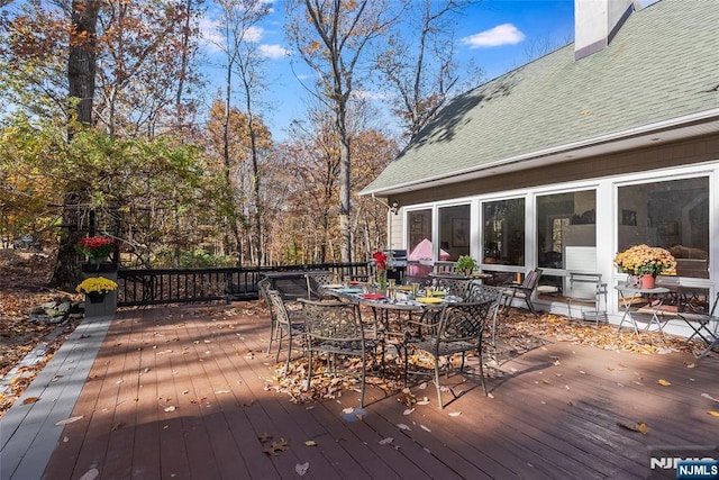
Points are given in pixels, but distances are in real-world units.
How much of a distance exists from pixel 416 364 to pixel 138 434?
2554 millimetres

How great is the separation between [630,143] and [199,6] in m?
13.7

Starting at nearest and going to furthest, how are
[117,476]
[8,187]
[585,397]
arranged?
[117,476] < [585,397] < [8,187]

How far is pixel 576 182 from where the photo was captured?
6.51 metres

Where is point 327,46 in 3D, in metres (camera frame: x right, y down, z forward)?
(-0.97, -5.87, 12.26)

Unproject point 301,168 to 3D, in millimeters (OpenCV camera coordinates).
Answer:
(-2821, -3505, 19688)

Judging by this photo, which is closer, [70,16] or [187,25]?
[70,16]

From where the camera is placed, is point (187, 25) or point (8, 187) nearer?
point (8, 187)

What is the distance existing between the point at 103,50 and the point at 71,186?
175 inches

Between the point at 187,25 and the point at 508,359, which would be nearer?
the point at 508,359

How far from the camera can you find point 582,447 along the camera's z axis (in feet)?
8.33

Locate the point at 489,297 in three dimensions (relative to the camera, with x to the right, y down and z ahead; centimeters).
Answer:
(143, 63, 446)

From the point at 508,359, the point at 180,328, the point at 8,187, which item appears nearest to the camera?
the point at 508,359

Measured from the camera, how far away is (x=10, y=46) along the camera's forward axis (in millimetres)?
9188

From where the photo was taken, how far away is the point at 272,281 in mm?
7895

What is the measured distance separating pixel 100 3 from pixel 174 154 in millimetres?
4993

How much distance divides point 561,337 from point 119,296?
1010cm

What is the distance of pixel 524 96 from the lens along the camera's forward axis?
905 cm

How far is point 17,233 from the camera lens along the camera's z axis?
27.9ft

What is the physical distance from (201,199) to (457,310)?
702cm

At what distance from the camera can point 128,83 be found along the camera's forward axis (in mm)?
12711

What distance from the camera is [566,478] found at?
7.28ft

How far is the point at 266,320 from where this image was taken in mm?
6672
